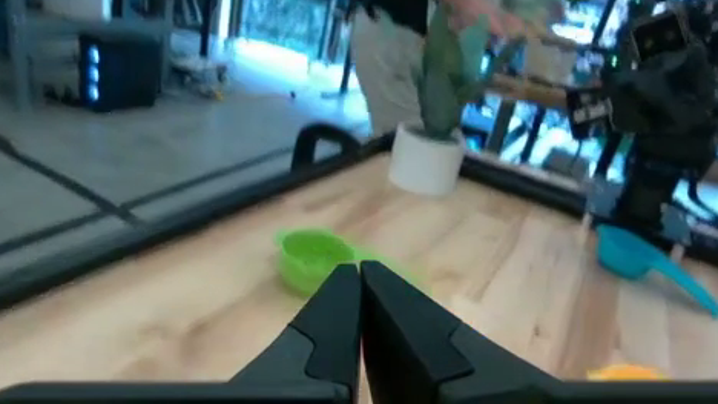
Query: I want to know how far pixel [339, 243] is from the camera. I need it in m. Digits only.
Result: 0.440
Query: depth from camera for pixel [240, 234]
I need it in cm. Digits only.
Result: 49.7
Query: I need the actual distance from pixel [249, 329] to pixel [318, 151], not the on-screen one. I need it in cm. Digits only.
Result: 43.4
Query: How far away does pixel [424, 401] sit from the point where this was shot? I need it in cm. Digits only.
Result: 6.5
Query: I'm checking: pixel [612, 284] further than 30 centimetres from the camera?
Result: Yes
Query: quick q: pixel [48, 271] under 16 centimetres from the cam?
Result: No
